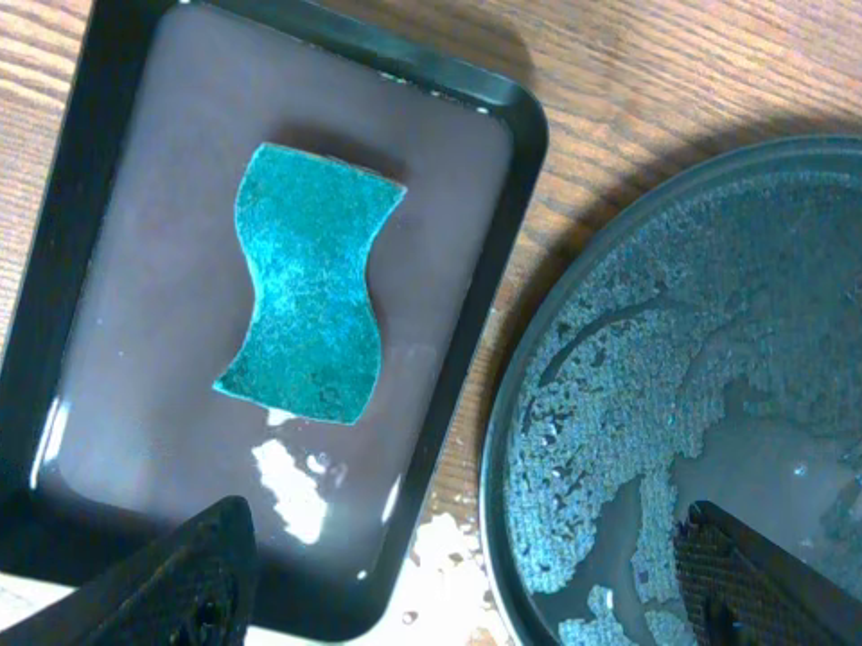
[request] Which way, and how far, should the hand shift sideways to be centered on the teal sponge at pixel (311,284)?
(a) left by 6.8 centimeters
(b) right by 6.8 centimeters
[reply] (a) left by 6.8 centimeters
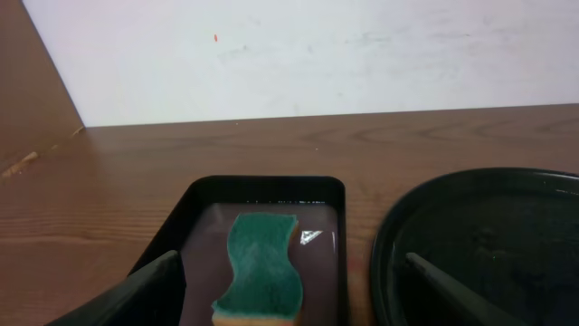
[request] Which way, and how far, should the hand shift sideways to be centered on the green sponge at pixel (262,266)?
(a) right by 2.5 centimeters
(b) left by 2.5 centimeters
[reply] (b) left by 2.5 centimeters
